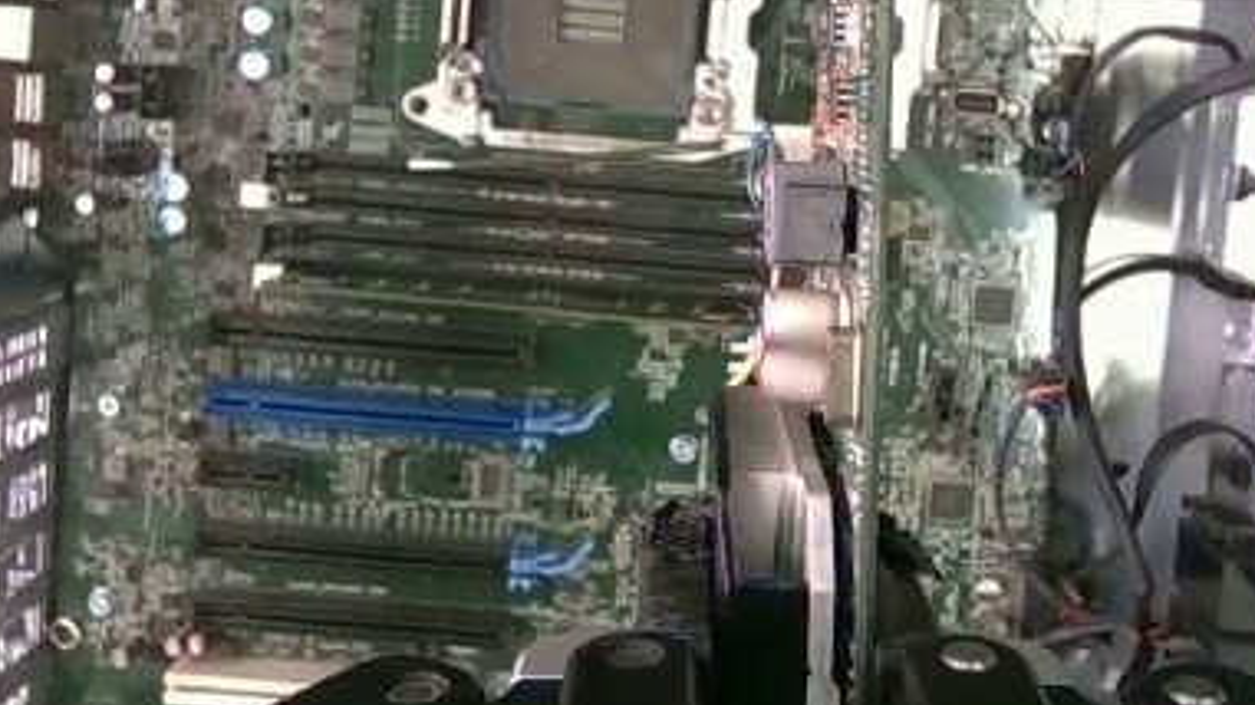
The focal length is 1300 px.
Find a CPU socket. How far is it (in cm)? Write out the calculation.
Position in the image: (601, 1)
Endpoints: (441, 8), (747, 25)
Apparent size = √((747 − 441)² + (25 − 8)²) = 306 px
True size ≈ 8.6 cm
Distance = focal length × true size / apparent size = 1300 × 8.6 / 306 = 36.5 cm
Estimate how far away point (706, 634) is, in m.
0.119
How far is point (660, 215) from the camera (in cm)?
36.9
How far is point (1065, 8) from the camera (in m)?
0.369
